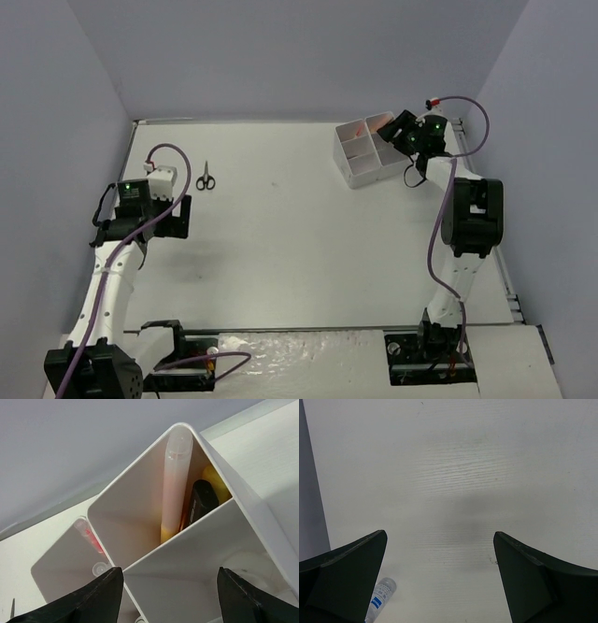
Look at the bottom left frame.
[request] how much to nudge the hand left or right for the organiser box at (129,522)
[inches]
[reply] 1.2 inches to the left
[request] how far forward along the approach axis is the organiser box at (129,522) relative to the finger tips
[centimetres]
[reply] 5.7 centimetres
